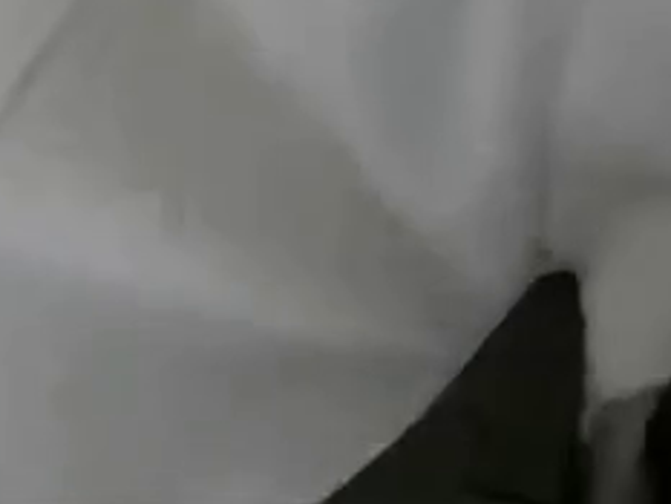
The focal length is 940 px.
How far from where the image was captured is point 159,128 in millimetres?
103

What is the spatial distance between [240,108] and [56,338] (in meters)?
0.031

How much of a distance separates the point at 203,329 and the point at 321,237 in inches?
0.63

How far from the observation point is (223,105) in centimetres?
10.1

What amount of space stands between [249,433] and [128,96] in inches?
1.49

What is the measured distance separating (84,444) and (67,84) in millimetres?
38

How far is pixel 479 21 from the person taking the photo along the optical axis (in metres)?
0.093

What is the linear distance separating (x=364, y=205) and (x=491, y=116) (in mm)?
17

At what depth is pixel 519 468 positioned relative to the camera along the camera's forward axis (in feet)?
0.209

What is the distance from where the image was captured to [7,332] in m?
0.109

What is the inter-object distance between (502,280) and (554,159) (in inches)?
0.54

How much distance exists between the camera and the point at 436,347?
3.92 inches

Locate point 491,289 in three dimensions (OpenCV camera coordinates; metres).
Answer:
(0.016, 0.004, 0.097)

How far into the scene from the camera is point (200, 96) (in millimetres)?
101

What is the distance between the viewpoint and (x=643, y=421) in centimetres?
8.3

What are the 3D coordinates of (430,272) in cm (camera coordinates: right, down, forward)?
(1.0, 0.2, 9.9)

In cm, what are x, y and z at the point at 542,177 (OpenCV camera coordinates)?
(2.1, -0.8, 9.4)

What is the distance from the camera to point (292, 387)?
0.105 m
